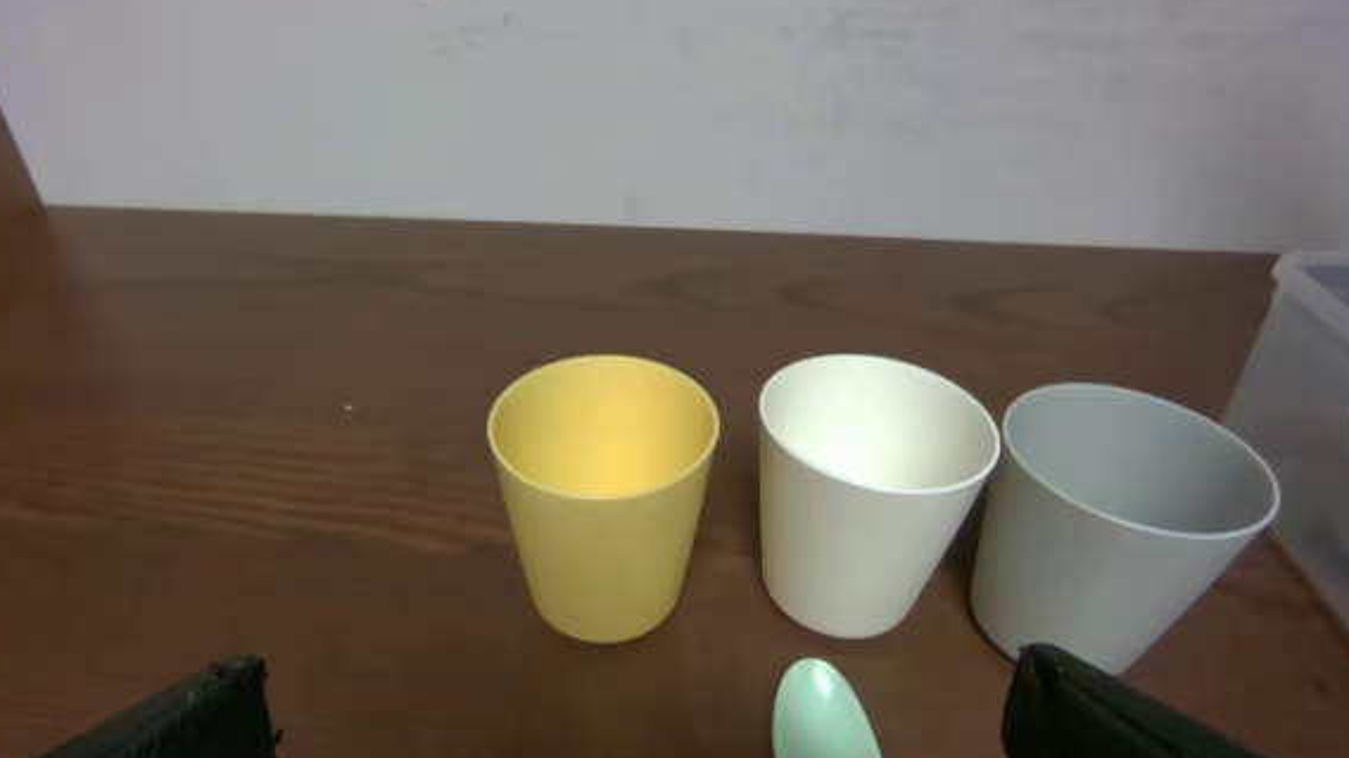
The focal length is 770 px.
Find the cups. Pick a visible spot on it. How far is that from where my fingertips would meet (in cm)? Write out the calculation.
Where the fingertips would meet: pixel (614, 690), depth ≈ 9.5 cm
Cups: pixel (879, 523), depth ≈ 23.3 cm
Ahead = object depth - fingertip depth = 23.3 - 9.5 = 13.8 cm
Right of the fingertips ≈ 7.9 cm
Down from the fingertips ≈ -0.2 cm
Straight-line distance = √(ahead² + right² + down²) = √(13.8² + 7.9² + (-0.2)²) = 15.9 cm
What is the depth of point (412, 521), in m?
0.334
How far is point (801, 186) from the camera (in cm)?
55.7
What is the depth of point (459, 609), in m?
0.295
